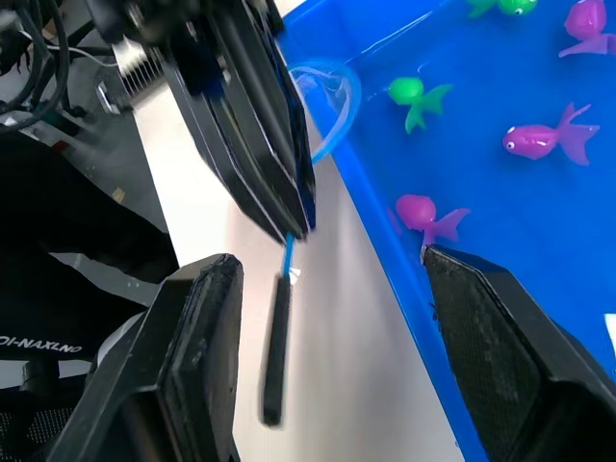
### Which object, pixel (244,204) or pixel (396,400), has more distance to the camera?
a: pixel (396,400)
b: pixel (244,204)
a

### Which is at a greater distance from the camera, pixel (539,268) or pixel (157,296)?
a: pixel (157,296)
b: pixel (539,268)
b

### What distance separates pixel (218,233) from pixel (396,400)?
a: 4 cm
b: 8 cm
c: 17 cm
c

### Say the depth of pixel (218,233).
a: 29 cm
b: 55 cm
a

